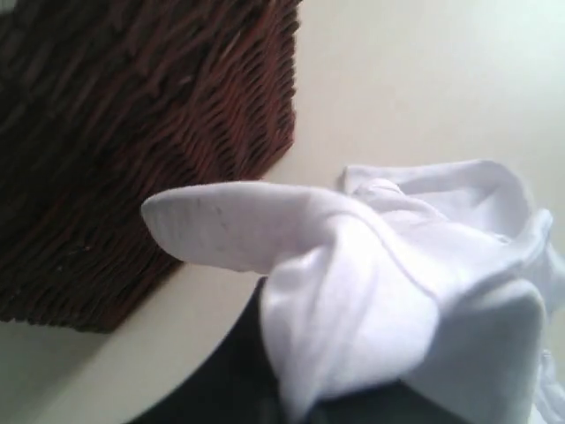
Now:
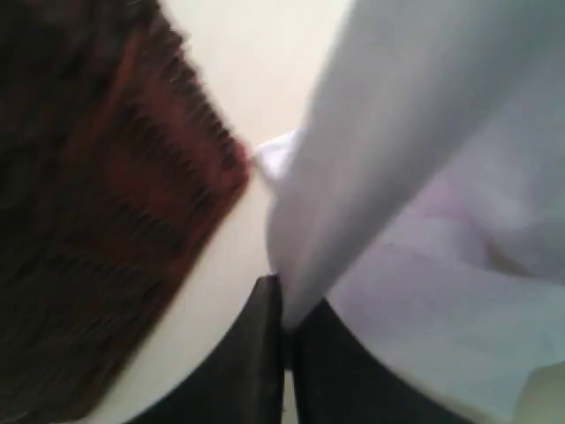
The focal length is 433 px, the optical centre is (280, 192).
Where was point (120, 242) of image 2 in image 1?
[210, 153]
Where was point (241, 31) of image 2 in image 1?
hidden
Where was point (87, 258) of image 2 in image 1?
[192, 156]
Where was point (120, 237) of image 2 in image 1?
[212, 149]
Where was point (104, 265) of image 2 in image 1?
[195, 169]
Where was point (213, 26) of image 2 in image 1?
hidden
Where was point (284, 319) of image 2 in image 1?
on the gripper
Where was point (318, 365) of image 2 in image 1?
on the gripper
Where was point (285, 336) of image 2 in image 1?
on the gripper
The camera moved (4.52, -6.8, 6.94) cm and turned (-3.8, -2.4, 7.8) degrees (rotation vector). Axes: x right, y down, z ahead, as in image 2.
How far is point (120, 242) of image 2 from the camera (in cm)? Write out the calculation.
Match in image 1: (210, 153)
Lens distortion: small
With the camera's turn undone = (210, 153) rotated by (3.8, 2.4, -7.8) degrees = (221, 133)
Shift in y = 133 − 242 = -109 px
Pixels from centre = 133 − 192 = -59 px
Depth = (focal length × move down − pixels from centre × move ahead) ÷ shift = (433 × (-6.8) − (-59) × 6.94) ÷ (-109) = (-2944.4 − (-409.46)) ÷ (-109) = -2534.94 ÷ (-109) = 23.3 cm
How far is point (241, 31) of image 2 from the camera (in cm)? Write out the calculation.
Match in image 1: hidden, so can't triangulate
Depth by eye ≈ 41.1 cm
